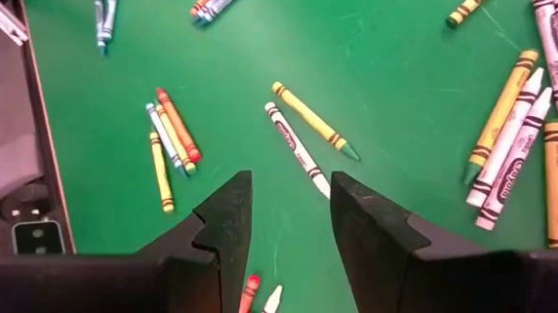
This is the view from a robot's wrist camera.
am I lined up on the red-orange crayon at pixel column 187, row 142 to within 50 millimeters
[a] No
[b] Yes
[a] No
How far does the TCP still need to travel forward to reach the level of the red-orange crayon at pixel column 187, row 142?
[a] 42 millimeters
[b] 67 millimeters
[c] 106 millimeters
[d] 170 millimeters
[d] 170 millimeters
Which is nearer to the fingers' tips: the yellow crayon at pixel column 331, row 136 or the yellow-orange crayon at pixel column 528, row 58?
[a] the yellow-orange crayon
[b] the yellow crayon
[b] the yellow crayon
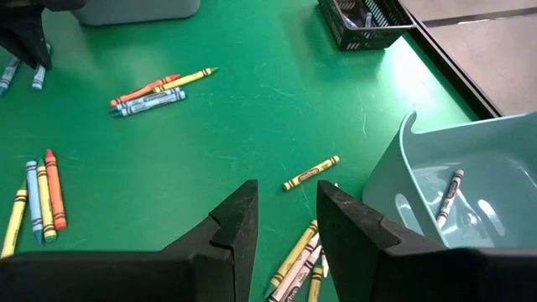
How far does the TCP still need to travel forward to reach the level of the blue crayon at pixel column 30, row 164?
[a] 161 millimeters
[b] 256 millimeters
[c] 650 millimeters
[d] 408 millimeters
[a] 161 millimeters
